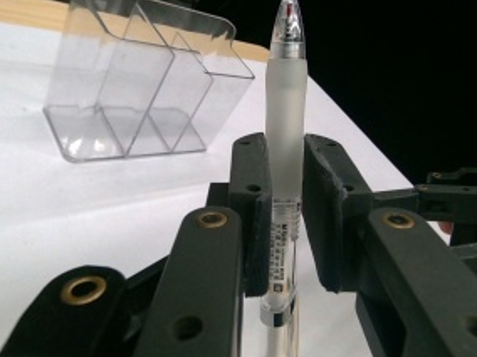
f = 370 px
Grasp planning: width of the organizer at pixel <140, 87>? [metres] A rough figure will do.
0.13 metres
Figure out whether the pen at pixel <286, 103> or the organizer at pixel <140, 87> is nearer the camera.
the pen
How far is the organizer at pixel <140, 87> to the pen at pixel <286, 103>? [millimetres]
162 millimetres
